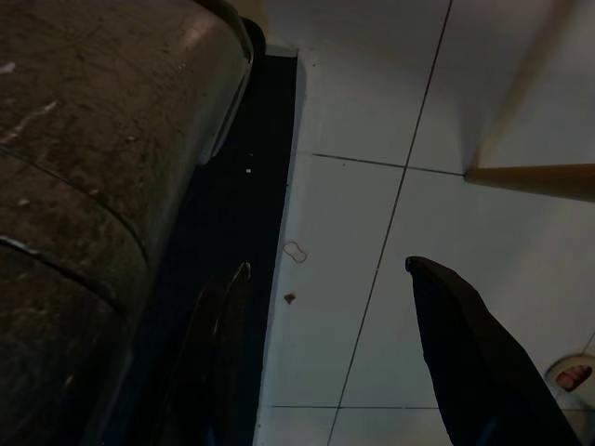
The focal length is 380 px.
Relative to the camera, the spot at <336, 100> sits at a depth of 62 cm.
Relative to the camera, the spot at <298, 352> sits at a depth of 79 cm.
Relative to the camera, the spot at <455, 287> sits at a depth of 9 cm.
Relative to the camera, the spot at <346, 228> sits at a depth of 68 cm.
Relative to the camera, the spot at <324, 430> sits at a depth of 86 cm.
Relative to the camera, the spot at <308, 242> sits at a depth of 68 cm.
